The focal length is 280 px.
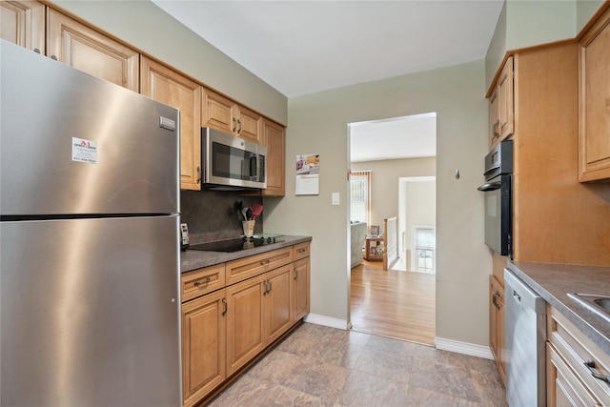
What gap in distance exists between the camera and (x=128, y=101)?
1021 mm

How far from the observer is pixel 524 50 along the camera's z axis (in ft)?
5.10

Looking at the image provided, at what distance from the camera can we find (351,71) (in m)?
2.46

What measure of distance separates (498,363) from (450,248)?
84 cm

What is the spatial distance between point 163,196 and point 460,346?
2480 mm

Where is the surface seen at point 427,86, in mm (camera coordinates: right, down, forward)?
(1069, -1023, 2430)

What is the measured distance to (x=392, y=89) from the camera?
257 cm

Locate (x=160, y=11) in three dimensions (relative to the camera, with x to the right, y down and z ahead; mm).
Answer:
(-865, -1148, 1668)

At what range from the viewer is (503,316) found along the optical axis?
1697 mm

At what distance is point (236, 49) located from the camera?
6.95ft

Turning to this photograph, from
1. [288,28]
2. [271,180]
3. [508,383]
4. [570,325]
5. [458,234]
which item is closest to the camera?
[570,325]

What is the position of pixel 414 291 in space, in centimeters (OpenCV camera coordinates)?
(153, 123, 391)

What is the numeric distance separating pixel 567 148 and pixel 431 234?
24.1ft

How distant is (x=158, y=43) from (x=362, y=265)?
5085 millimetres

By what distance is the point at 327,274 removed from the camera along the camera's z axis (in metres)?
2.81

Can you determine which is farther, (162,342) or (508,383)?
(508,383)

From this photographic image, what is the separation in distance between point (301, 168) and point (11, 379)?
8.12ft

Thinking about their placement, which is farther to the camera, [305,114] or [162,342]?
[305,114]

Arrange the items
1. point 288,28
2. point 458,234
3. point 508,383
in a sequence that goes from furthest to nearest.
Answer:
point 458,234 > point 288,28 > point 508,383

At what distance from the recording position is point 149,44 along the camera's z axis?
1603mm

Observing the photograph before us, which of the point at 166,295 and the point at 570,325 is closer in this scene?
the point at 570,325

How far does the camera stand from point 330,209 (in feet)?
9.23

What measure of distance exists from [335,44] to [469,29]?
2.94 ft
